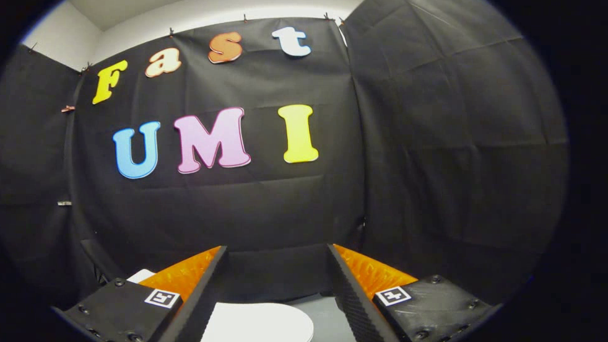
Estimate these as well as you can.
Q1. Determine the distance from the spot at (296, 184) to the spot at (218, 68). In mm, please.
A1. About 810 millimeters, straight-line.

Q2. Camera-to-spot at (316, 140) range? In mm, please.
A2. Its depth is about 930 millimeters.

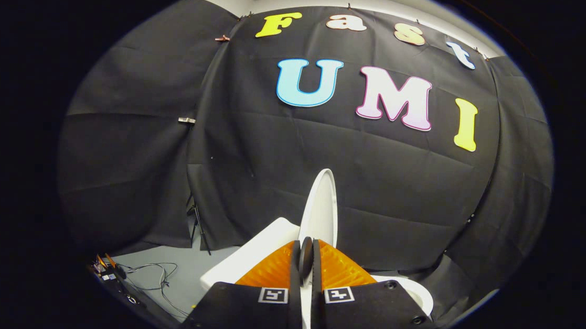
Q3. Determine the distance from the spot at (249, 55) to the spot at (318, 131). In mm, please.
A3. About 743 millimeters, straight-line.

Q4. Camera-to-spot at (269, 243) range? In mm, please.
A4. Its depth is about 356 millimeters.

